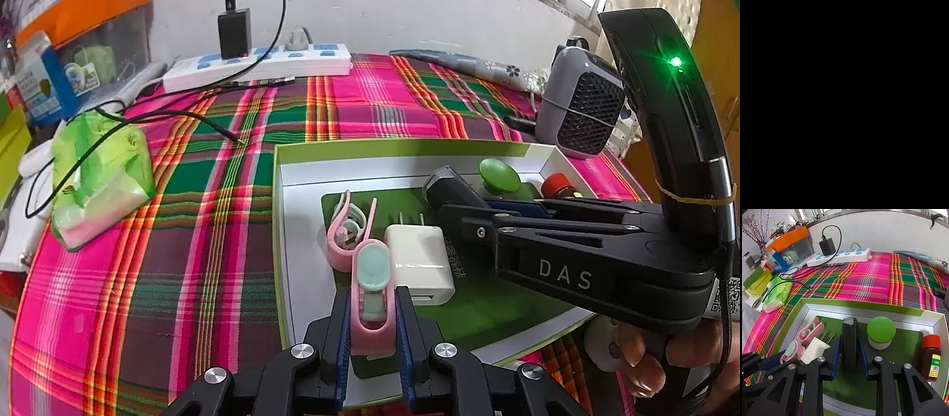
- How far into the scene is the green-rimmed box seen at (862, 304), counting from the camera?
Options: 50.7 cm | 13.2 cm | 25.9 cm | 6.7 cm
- 13.2 cm
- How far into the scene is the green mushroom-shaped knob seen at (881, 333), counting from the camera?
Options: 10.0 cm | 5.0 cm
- 10.0 cm
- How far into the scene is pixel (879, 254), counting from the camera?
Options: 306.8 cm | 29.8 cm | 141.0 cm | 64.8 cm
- 29.8 cm
